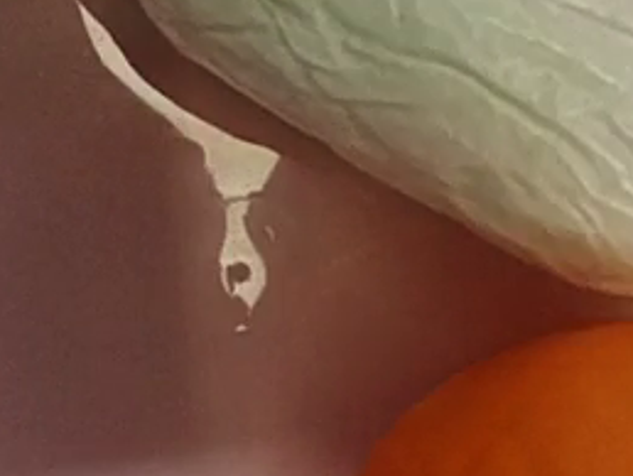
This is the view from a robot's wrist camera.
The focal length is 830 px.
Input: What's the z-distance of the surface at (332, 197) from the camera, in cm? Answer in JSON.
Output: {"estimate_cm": 12.9}
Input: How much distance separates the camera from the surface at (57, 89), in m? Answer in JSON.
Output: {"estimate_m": 0.120}
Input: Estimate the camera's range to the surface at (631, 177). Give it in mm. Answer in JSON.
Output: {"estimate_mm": 86}
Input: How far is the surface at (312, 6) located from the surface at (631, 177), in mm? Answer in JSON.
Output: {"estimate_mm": 39}
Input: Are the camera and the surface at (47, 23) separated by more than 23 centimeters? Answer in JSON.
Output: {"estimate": false}
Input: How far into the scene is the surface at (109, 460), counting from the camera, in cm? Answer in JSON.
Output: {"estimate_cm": 12.7}
